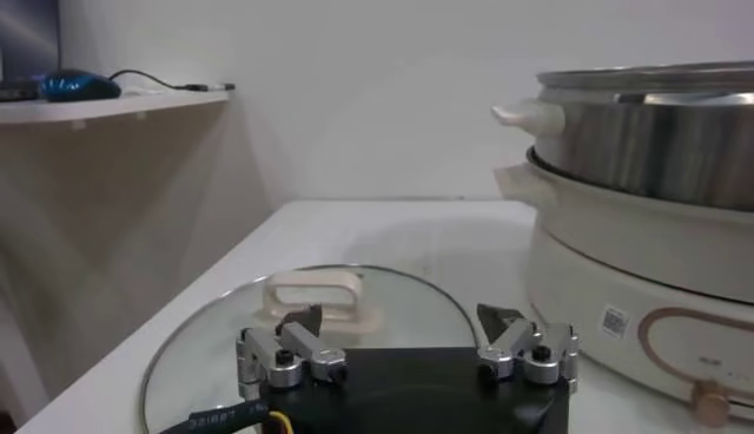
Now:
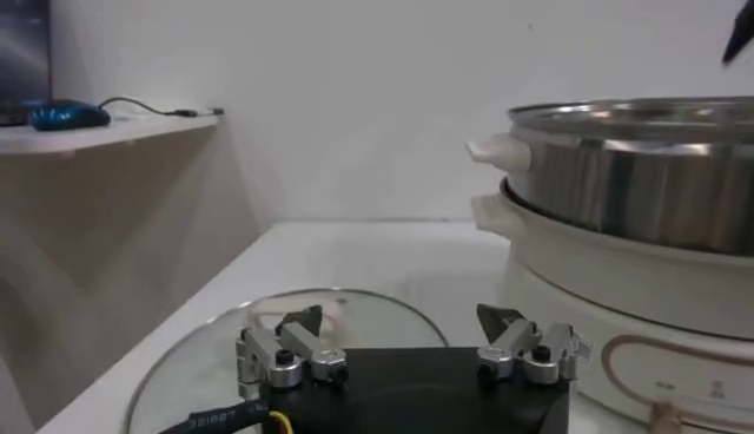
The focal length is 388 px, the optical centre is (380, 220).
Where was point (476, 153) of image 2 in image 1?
[503, 116]
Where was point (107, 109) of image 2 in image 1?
[118, 81]
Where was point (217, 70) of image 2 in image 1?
[227, 43]
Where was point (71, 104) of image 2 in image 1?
[80, 74]
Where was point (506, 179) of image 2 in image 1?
[533, 149]
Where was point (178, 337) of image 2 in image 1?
[192, 311]
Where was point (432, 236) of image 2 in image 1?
[449, 214]
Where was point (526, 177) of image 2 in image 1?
[557, 141]
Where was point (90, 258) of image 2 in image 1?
[104, 237]
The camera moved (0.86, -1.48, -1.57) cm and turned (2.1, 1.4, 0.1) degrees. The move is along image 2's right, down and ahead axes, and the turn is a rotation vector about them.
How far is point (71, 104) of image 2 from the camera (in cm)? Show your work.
In image 1: (80, 74)
Lens distortion: small
With the camera's turn undone = (80, 74) rotated by (-2.1, -1.4, -0.1) degrees = (68, 88)
Shift in y = 88 - 104 = -16 px
Pixels from centre = 88 - 220 = -132 px
Depth = (focal length * move down - pixels from centre * move ahead) / shift = (388 * (-1.48) - (-132) * (-1.57)) / (-16) = (-574.24 - 207.24) / (-16) = -781.48 / (-16) = 48.8 cm
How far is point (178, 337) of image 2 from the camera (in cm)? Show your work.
In image 1: (192, 311)
Lens distortion: small
With the camera's turn undone = (192, 311) rotated by (-2.1, -1.4, -0.1) degrees = (178, 328)
Shift in y = 328 - 337 = -9 px, too small to triangulate
Depth: about 42.1 cm
